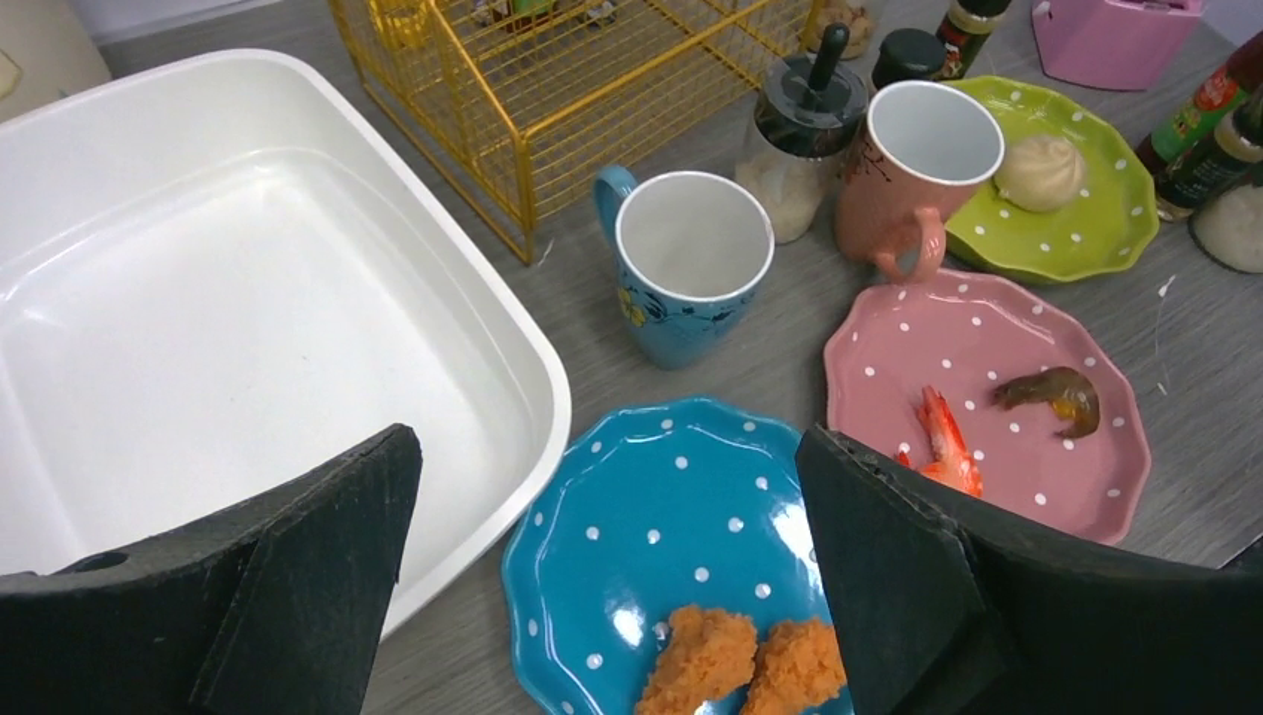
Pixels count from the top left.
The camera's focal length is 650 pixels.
[request] Could you tell me the width of the pink mug at pixel (927,155)? Use a full sentence.
[reply] In reality, the pink mug at pixel (927,155) is 6.9 cm wide.
[request] How wide must the gripper open to fit around the blue mug at pixel (685,227)? Use a full sentence.
[reply] The real-world width of the blue mug at pixel (685,227) is close to 8.3 cm.
[request] nearer the camera? the blue mug at pixel (685,227) or the bottle at pixel (1229,85)
Use a full sentence.
[reply] Between the blue mug at pixel (685,227) and the bottle at pixel (1229,85), the one more in the foreground is the blue mug.
[request] Of the pink toaster and the pink mug at pixel (927,155), which has the smaller depth? Use a full sentence.
[reply] When the pink toaster and the pink mug at pixel (927,155) are compared by distance to the camera, the closer is the pink mug.
